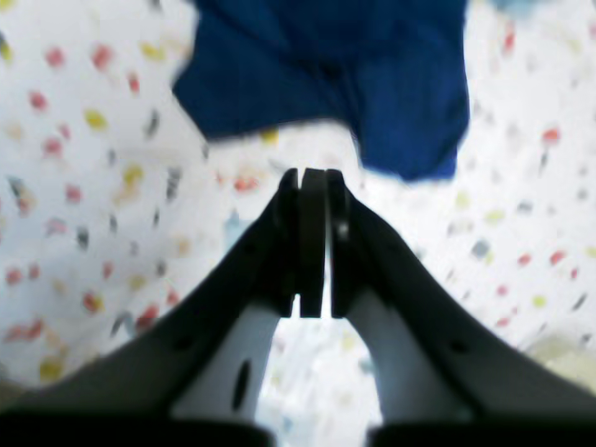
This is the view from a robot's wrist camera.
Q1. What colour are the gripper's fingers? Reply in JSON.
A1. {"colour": "black"}

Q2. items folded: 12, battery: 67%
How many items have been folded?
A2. 12 items

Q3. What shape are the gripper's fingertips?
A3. Narrow, upright rectangles

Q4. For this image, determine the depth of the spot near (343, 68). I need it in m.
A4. 0.190 m

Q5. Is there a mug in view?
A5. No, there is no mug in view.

